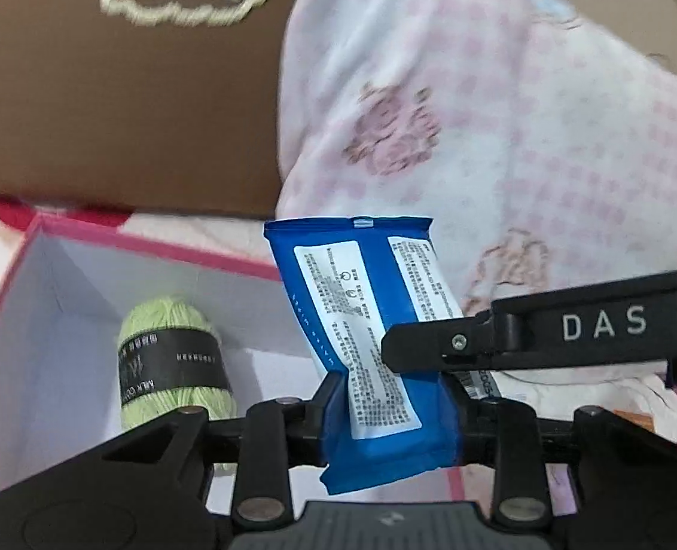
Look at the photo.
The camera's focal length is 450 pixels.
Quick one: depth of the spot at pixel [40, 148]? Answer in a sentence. It's 12.9in away.
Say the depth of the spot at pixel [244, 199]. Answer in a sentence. That's 16.2in.
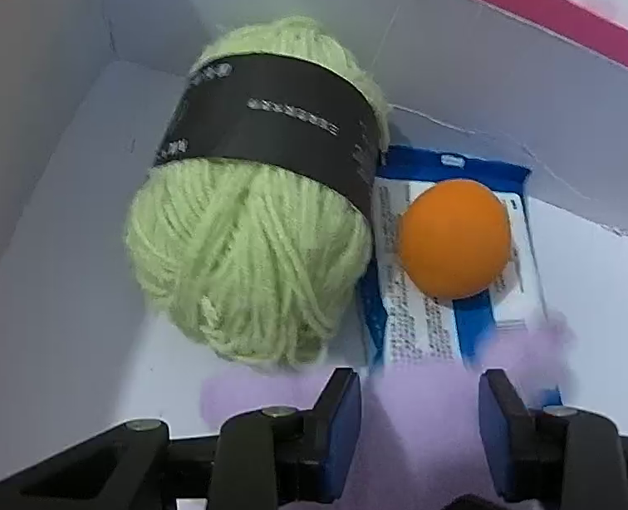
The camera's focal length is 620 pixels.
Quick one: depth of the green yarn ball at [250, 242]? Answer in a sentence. It's 6.8in away.
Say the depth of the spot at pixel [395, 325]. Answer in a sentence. That's 8.2in.
